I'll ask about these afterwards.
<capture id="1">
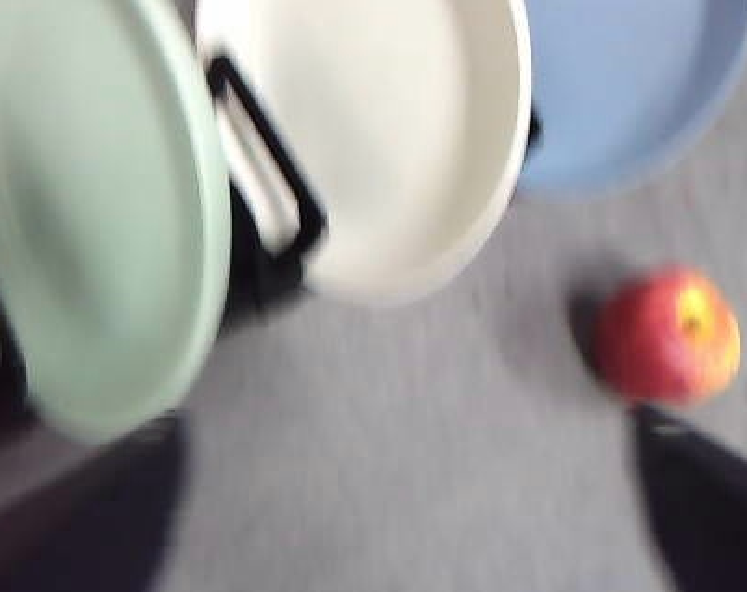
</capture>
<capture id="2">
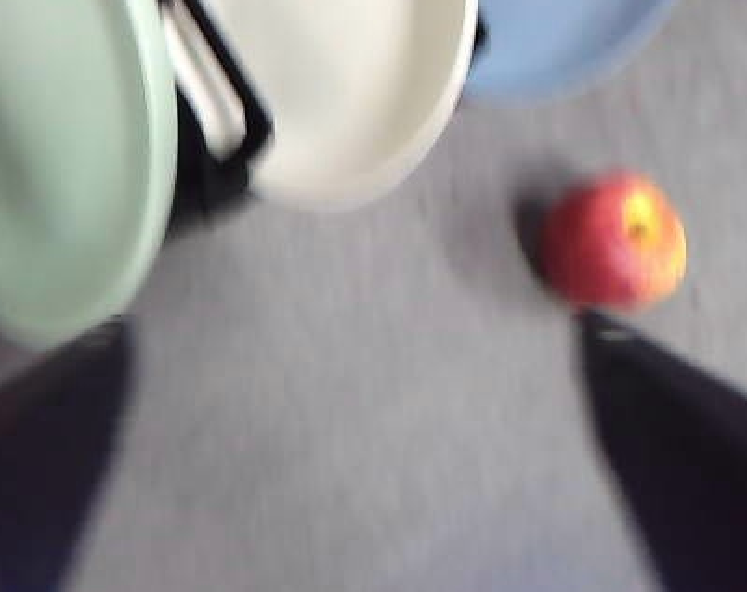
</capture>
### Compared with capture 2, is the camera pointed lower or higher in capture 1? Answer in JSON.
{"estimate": "higher"}

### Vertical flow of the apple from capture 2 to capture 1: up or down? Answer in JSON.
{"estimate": "down"}

